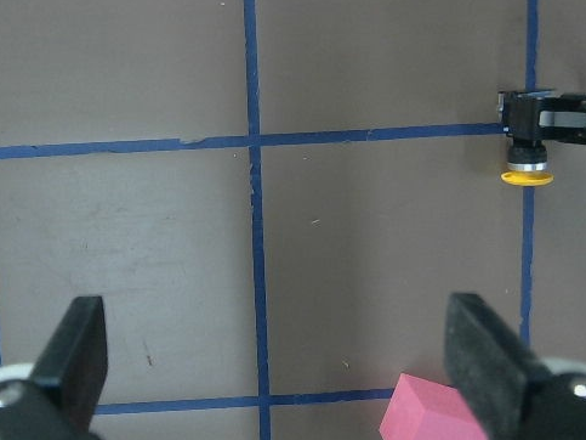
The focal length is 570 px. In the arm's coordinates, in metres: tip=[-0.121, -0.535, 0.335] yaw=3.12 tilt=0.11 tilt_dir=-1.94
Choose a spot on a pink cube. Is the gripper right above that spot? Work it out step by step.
Pink cube: at (427, 426)
Where the gripper would land: (242, 174)
Error right in the picture: about 0.144 m
Error up in the picture: about -0.198 m
Picture right, in the arm's axes = (cos(yaw), sin(yaw)) = (cos(3.12), sin(3.12)) = (-1.000, 0.022)
Picture up, in the arm's axes = (-sin(yaw), cos(yaw)) = (-0.022, -1.000)
Move = error right * picture right + error up * picture up = 0.144 * (-1.000, 0.022) + (-0.198) * (-0.022, -1.000) = (-0.140, 0.201) m
Target = tip + move = (-0.121, -0.535) + (-0.140, 0.201) = (-0.261, -0.334) m
Length of the move = sqrt((-0.140)^2 + 0.201^2) = 0.245 m
Lined up (within 0.02 m)? 0.245 >= 0.02, so no
